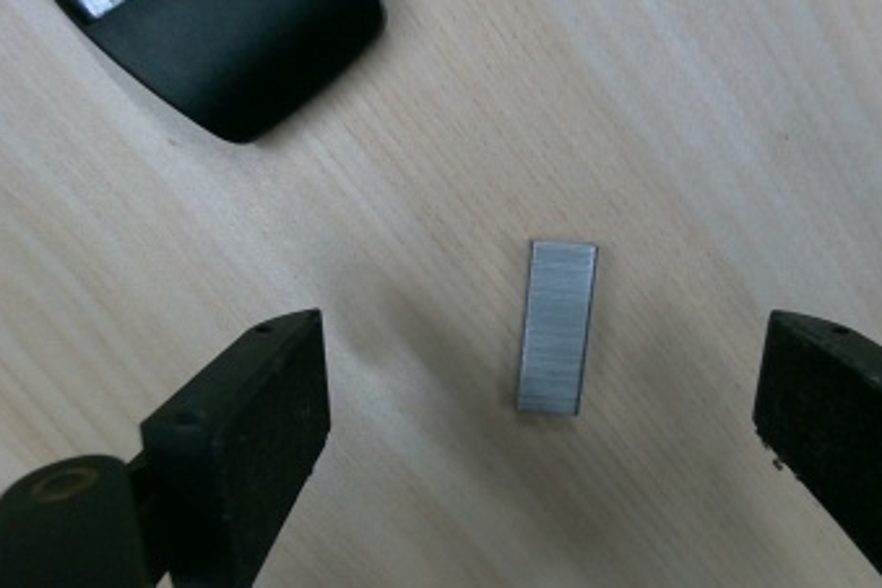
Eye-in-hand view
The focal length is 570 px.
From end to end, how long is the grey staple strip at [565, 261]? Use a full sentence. Judging from the image, the grey staple strip at [565, 261] is about 35 millimeters long.
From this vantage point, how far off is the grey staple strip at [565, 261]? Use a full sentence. The grey staple strip at [565, 261] sits 113 millimeters from the camera.
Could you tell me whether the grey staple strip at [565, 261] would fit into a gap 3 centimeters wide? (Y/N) Y.
